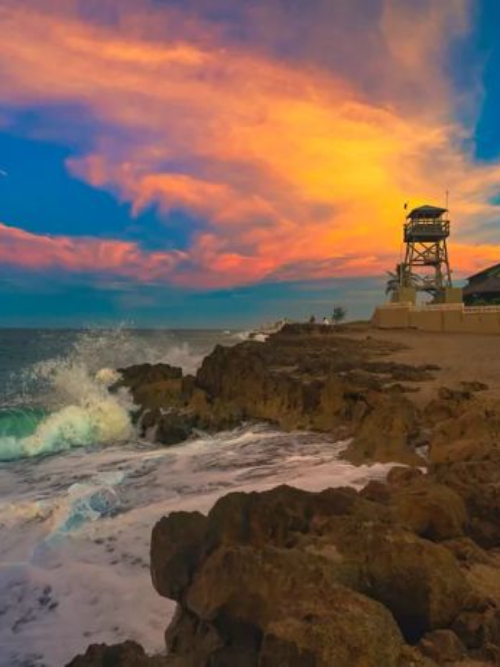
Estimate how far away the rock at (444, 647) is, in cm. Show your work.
Endpoints: (417, 647), (463, 647)
Physical span ~ 24.5 cm
Apparent span = 463 - 417 = 46 px
Focal length ~ 500 px
Depth = focal length * physical span / apparent span = 500 * 24.5 / 46 = 266.3 cm
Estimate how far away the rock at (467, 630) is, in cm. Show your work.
Endpoints: (471, 611), (471, 649)
Physical span ~ 21.5 cm
Apparent span = 649 - 611 = 38 px
Depth = focal length * physical span / apparent span = 500 * 21.5 / 38 = 282.9 cm
